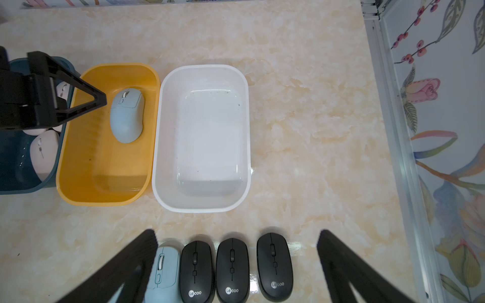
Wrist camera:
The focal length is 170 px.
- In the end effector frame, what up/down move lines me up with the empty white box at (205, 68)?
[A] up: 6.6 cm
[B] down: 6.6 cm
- [A]
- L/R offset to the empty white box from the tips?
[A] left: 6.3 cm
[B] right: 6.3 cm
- [A]
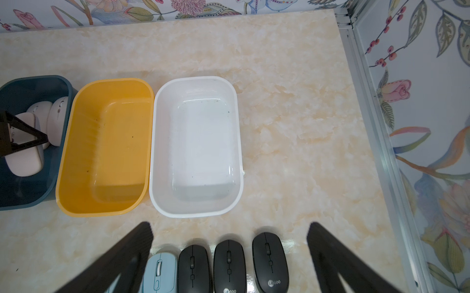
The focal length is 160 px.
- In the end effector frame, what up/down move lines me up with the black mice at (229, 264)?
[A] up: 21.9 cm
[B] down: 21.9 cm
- [B]
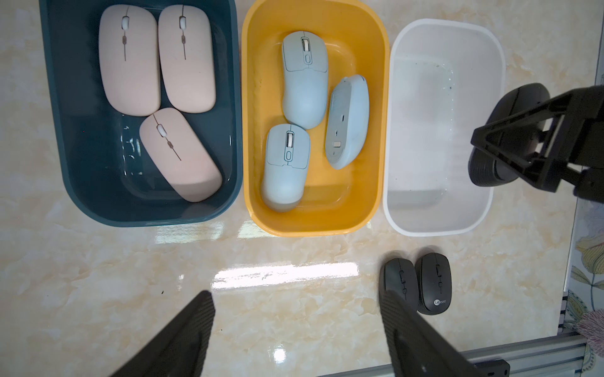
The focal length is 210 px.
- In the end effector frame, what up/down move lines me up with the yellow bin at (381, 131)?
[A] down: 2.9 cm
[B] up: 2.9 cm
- [B]
